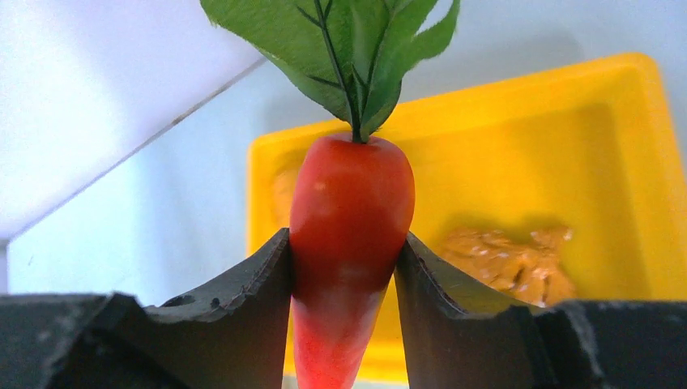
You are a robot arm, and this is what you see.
Measure the spot at pixel (236, 174) to the spot at pixel (648, 138), straight line. Report lengths in inches.
Answer: 17.5 in
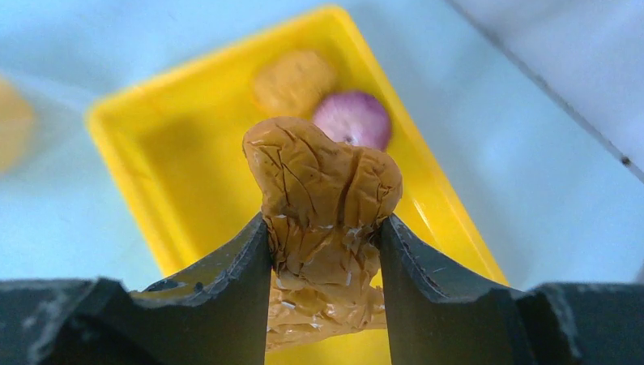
Measure the spot at pixel (403, 348) to the spot at pixel (86, 69), straight line. Report lengths in inches.
Answer: 15.3 in
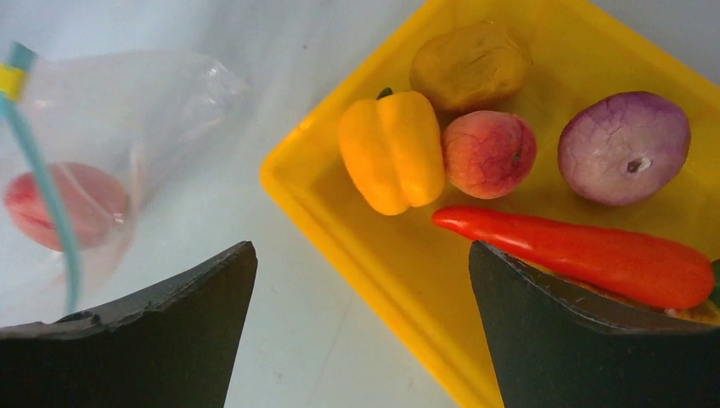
Measure the spot at pixel (661, 288) to the spot at pixel (672, 19), straight line. Report lengths in inches.
Answer: 8.6 in
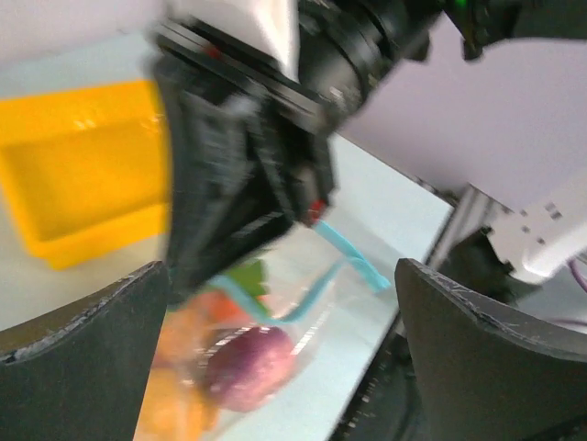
Measure the spot at pixel (272, 224) to the spot at pixel (437, 366), straight line. Report lengths in inches.
Answer: 4.6 in
